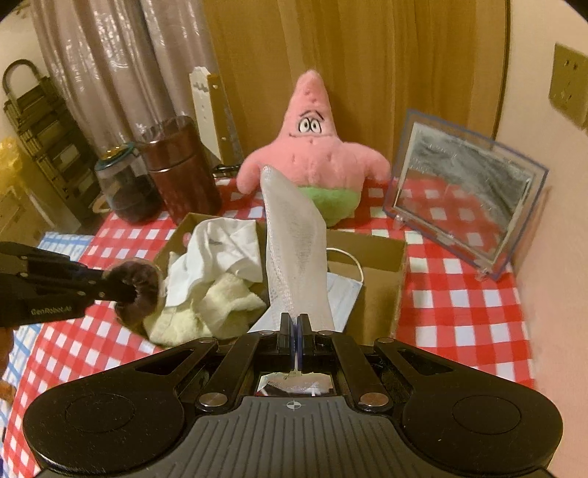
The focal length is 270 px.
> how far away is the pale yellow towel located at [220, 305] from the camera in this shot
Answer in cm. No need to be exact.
28
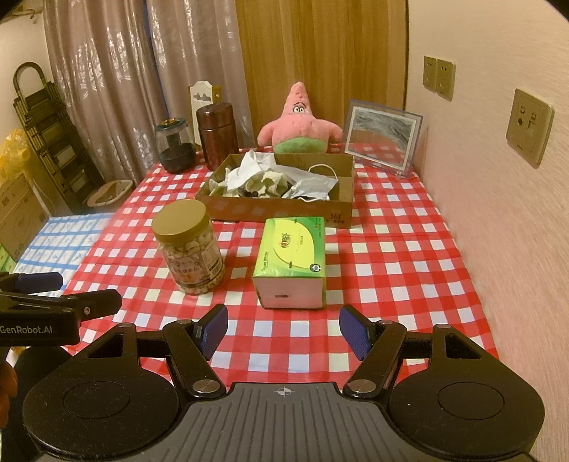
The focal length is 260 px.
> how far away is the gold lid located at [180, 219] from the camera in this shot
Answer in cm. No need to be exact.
39
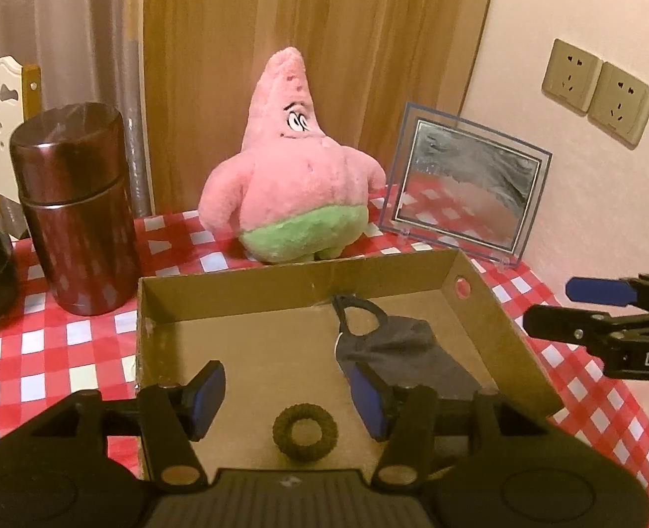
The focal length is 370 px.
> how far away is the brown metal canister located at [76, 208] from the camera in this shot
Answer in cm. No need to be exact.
26
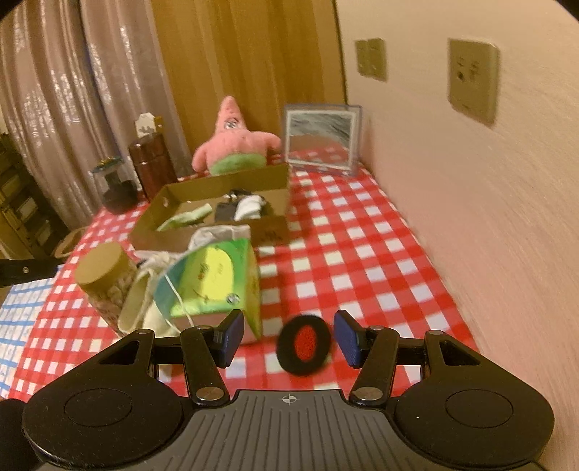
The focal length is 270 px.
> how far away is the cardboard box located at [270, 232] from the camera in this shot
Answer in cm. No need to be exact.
47
